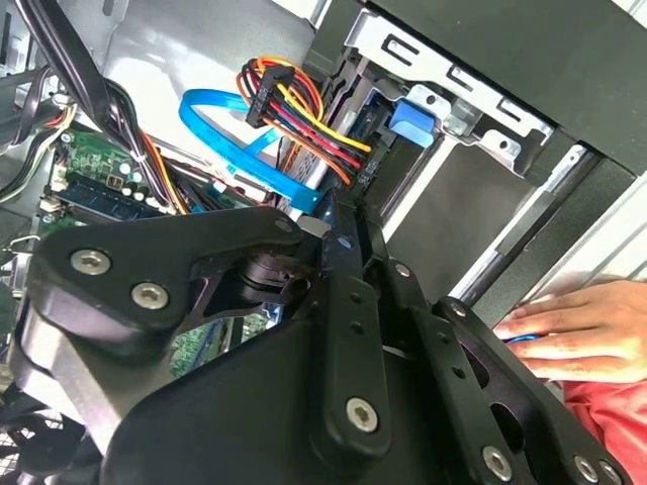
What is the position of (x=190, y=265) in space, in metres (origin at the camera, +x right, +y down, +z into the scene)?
(-0.026, 0.005, 0.081)

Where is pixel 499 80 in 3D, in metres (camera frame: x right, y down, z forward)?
(0.058, -0.053, 0.130)

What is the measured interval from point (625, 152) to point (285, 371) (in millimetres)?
148

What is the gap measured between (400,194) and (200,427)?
13.3 cm

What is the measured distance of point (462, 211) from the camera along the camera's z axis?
0.227m

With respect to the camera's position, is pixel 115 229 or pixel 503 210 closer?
pixel 115 229

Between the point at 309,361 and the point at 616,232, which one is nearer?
the point at 309,361

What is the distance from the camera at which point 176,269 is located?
7.8cm

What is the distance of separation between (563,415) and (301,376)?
0.062m

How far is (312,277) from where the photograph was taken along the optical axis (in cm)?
11.2

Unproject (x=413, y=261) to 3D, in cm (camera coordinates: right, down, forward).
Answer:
(6.0, 1.3, 26.2)

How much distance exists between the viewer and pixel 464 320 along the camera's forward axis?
11.5cm

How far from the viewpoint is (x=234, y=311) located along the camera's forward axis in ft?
0.372

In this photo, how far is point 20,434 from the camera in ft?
1.057

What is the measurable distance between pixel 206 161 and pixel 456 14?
0.179m

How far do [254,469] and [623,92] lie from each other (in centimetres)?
16.0

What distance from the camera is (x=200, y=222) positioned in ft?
0.307

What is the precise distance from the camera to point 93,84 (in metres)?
0.174

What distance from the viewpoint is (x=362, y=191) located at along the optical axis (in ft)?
0.541

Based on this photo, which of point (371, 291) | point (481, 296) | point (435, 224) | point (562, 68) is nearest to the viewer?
point (371, 291)

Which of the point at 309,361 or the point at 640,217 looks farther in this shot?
the point at 640,217

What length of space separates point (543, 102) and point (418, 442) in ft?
0.392

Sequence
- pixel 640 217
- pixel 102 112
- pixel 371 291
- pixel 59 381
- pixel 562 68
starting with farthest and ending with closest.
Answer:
1. pixel 640 217
2. pixel 102 112
3. pixel 562 68
4. pixel 371 291
5. pixel 59 381
